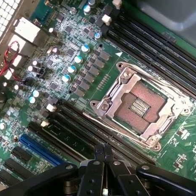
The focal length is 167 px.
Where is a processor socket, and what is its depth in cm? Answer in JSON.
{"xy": [142, 105], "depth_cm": 19.8}
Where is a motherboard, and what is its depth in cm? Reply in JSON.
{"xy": [83, 55], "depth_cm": 19.8}
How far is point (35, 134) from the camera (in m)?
0.22
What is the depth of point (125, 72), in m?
0.19
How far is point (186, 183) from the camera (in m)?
0.08
